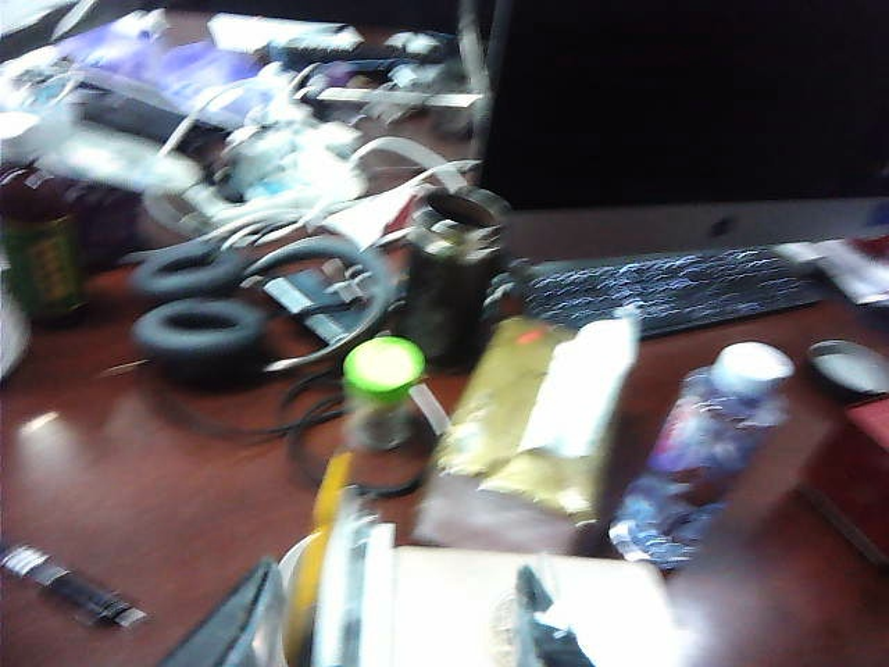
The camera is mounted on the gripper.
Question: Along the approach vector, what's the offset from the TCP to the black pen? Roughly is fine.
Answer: approximately 19 centimetres

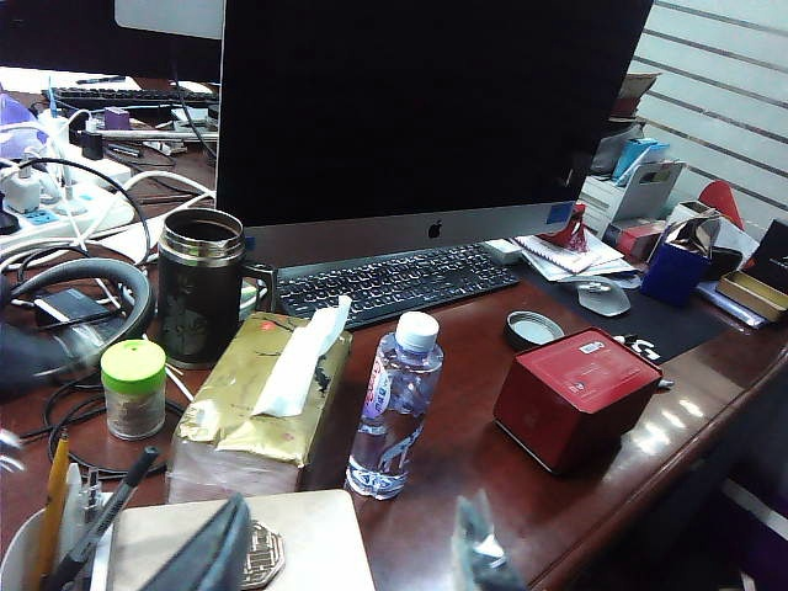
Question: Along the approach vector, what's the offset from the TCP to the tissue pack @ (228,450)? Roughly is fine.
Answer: approximately 23 centimetres

